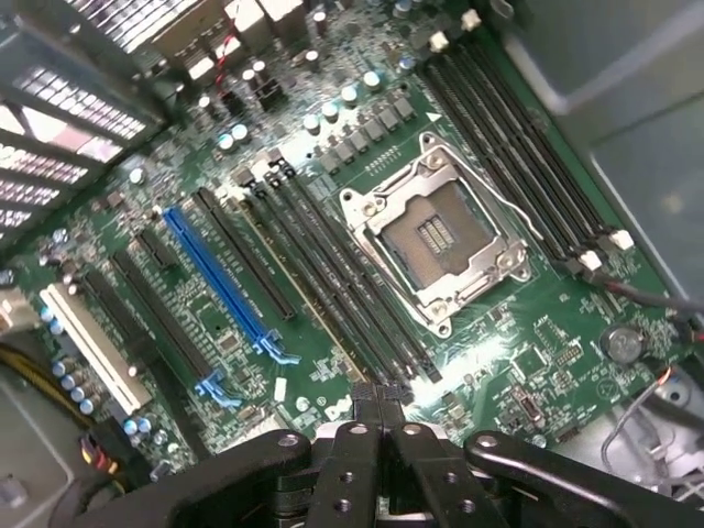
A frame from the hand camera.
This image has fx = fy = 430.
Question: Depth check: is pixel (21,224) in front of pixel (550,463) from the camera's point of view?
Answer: No.

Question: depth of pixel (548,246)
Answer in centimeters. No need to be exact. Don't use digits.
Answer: Twenty-five centimetres.

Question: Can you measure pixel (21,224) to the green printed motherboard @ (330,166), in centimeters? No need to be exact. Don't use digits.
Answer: Eighteen centimetres.

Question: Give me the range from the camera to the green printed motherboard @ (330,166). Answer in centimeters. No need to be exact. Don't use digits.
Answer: Twenty-four centimetres.

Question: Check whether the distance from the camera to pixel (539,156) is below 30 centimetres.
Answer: Yes.

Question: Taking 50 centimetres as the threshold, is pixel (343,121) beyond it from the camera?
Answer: No.

